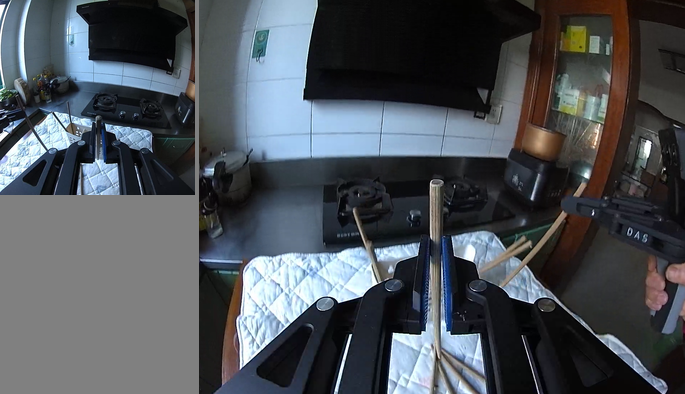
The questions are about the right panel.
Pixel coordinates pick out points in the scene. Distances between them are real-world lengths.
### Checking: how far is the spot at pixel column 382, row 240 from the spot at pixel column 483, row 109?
About 82.7 centimetres.

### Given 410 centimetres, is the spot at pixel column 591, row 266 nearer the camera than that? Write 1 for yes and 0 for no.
1

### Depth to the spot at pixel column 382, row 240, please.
About 64.4 centimetres.

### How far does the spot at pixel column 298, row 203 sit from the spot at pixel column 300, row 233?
About 20.1 centimetres.

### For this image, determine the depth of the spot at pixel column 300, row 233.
About 58.2 centimetres.

